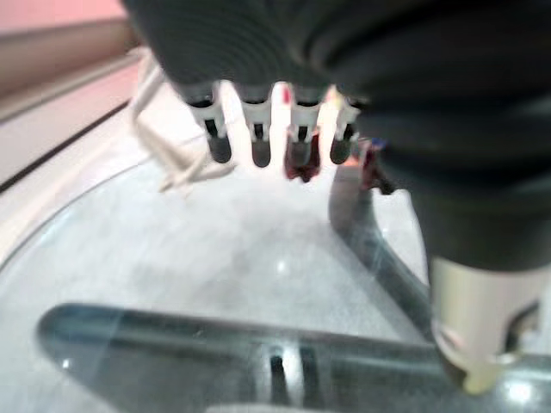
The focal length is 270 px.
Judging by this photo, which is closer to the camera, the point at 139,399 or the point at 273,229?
the point at 139,399

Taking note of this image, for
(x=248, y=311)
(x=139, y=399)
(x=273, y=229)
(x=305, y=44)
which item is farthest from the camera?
(x=273, y=229)

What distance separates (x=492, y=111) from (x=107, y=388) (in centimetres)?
26.4

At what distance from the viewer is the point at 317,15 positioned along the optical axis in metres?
0.044

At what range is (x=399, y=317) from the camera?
0.737ft

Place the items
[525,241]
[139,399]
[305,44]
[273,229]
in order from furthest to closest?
[273,229] → [139,399] → [525,241] → [305,44]

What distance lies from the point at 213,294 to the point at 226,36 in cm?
23.2

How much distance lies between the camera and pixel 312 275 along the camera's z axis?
0.869 feet

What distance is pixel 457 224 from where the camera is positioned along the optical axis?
76 millimetres

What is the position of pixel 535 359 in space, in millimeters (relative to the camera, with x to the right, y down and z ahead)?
(185, 102, 193)

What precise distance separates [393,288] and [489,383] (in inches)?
4.98

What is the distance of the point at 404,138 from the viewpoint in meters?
0.067

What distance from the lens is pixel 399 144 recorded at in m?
0.070

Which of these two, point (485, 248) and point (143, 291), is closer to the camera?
point (485, 248)

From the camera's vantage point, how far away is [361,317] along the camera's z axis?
228 mm

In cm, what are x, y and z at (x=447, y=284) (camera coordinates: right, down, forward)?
(5.9, 2.3, 9.5)

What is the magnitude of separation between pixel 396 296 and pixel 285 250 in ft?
0.381

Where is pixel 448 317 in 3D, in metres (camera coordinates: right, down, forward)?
(0.065, 0.038, 0.105)

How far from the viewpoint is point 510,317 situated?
0.296 ft

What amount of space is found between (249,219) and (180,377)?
0.585 feet

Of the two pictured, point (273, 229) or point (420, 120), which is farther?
point (273, 229)

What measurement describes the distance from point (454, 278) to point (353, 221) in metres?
0.226

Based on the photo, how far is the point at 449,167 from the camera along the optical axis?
6.6 cm
